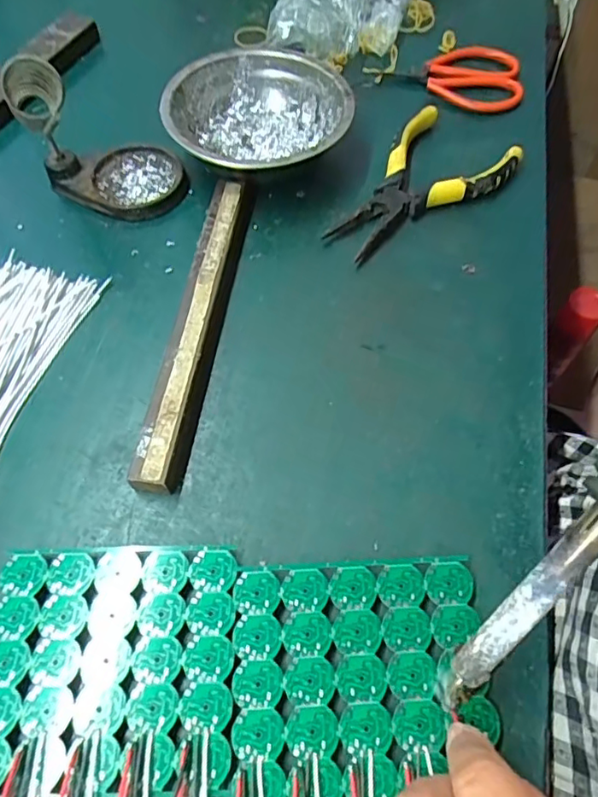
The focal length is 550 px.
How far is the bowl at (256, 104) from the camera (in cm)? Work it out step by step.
Opposite edges: (158, 111), (354, 111)
True span across the line of sight: about 13.9 cm
Span in the image = 354 - 158 = 196 px
Depth = focal length * true span / span in the image = 550 * 13.9 / 196 = 39.0 cm
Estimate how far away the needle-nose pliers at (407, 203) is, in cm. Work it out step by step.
Opposite edges: (431, 104), (327, 243)
True span across the line of sight: about 11.9 cm
Span in the image = sqrt((431 - 327)^2 + (243 - 104)^2) = 174 px
Depth = focal length * true span / span in the image = 550 * 11.9 / 174 = 37.6 cm
